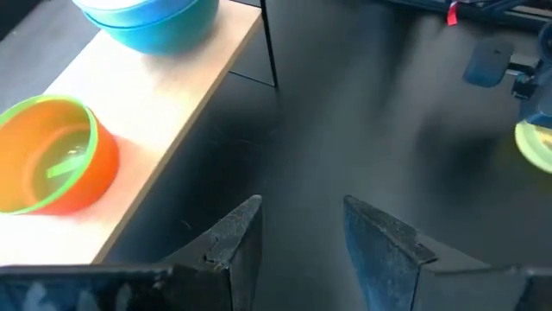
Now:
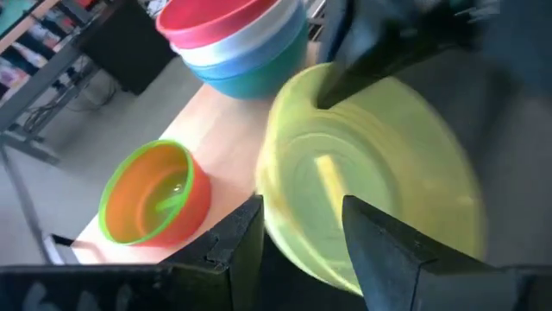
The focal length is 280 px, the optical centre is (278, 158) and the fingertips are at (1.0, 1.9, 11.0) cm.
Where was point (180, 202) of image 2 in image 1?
[81, 166]
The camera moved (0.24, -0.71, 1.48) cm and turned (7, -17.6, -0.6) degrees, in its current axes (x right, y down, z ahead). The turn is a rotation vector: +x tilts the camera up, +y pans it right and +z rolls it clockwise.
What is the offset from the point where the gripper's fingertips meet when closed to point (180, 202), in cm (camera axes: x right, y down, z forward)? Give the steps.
Match in image 1: (81, 166)
Lens distortion: small
Corrected for the turn = (81, 166) rotated by (-7, 17.6, 0.6) degrees = (188, 196)
Disparity in x = 188 - 180 = 8 px, too small to triangulate
Estimated depth ≈ 25.9 cm
Right of the camera = (x - centre x) · depth / focal length = (180 - 278) · 25.9 / 280 = -9.1 cm
Down from the camera = (y - centre y) · depth / focal length = (202 - 158) · 25.9 / 280 = 4.1 cm
Offset = (right, down, depth) - fingertips = (-9.1, 4.1, 25.9) - (1.0, 1.9, 11.0) = (-10.1, 2.2, 14.9) cm
If I closed now, would that point be between the fingertips? no
